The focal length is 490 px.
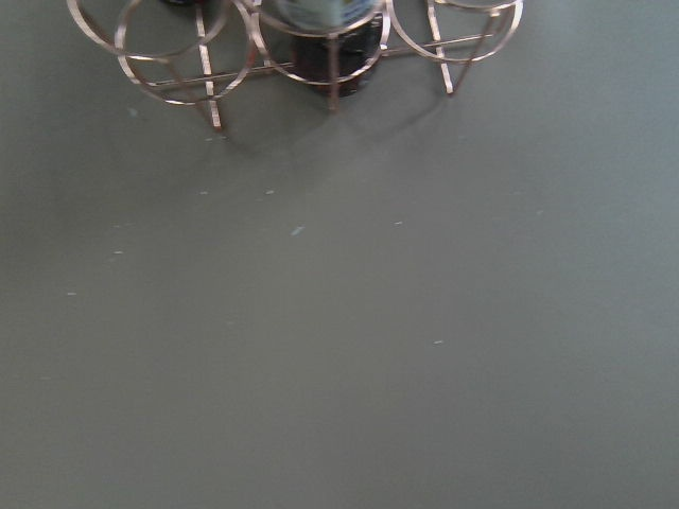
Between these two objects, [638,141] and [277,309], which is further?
[638,141]

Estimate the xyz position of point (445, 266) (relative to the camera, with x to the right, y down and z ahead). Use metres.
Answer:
(0.077, 0.007, 0.363)

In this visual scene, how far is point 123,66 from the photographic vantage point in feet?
1.232

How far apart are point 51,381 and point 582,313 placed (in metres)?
0.386

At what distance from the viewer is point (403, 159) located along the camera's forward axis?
0.371m

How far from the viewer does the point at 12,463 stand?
342mm

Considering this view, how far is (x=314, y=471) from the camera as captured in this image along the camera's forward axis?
0.346 m

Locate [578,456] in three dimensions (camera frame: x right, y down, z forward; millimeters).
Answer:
(172, 144, 355)

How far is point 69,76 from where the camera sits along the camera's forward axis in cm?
37.1

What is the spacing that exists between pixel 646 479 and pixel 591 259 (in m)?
0.163

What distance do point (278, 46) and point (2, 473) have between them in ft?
1.206

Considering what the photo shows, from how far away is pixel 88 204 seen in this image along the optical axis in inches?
14.10

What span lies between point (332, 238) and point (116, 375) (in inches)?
7.15

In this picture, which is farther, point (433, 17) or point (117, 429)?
point (433, 17)

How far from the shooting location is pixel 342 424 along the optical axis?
0.350 metres

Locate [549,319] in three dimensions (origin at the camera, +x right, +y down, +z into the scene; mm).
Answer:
(154, 46, 363)

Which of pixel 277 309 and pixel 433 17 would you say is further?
pixel 433 17

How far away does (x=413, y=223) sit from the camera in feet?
1.200

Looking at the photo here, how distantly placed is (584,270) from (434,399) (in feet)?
0.481

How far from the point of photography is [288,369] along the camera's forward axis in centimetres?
35.0

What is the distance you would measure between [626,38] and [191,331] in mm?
400
